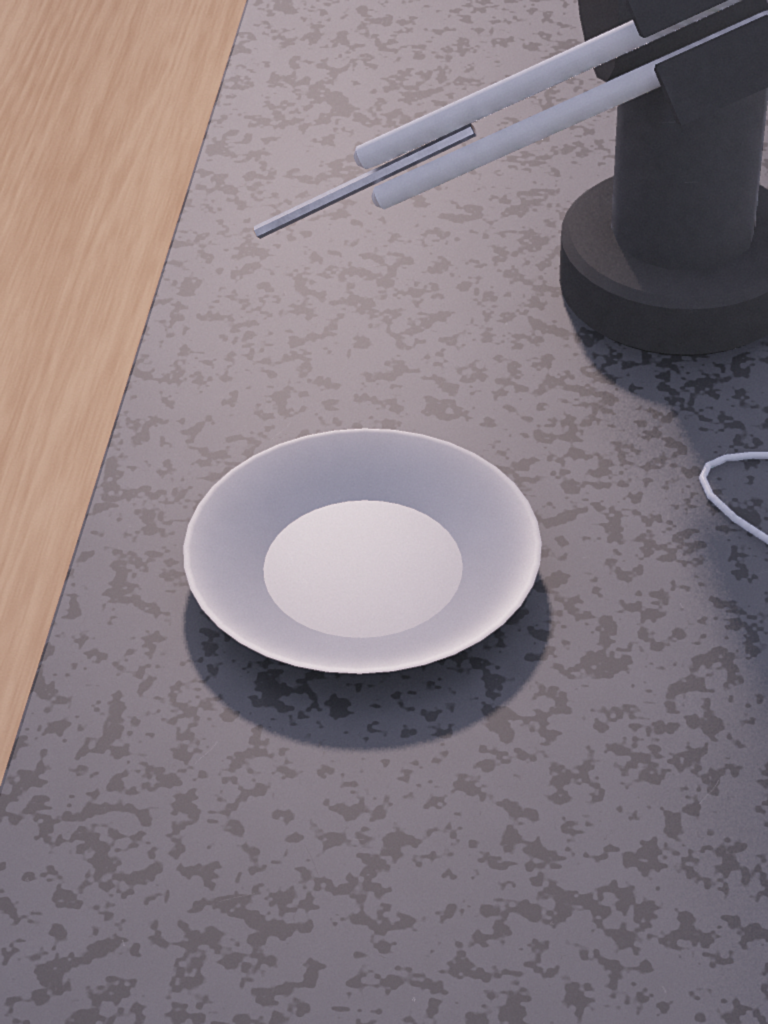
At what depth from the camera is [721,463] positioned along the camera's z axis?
1.11m

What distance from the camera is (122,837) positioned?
3.131ft

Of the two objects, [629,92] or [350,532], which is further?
[350,532]

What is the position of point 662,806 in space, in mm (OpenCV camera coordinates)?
(109, 115, 961)

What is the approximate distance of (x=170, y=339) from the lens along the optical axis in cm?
118.6

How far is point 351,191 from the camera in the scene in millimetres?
645

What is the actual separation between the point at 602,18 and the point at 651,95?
0.146 ft

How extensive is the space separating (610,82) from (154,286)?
1768 millimetres

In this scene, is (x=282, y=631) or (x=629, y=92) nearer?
(x=629, y=92)

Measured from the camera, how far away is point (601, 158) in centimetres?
129.3

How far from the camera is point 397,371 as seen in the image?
1164mm

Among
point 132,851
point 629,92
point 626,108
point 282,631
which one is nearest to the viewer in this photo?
point 629,92

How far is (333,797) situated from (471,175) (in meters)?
0.43

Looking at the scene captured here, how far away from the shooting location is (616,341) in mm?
1175

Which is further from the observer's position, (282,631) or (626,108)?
(626,108)

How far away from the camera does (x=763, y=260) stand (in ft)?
3.82

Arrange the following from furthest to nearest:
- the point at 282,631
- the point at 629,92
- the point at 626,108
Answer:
the point at 626,108 > the point at 282,631 > the point at 629,92

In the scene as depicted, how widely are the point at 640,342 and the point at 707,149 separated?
0.10m

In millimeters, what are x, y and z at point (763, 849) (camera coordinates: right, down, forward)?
(146, 130, 944)

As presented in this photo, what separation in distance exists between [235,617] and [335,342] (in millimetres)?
207

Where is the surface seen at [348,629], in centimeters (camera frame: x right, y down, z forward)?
(-1.5, 4.9, 103.1)

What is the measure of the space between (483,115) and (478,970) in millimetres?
389

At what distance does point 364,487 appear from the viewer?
109.3cm
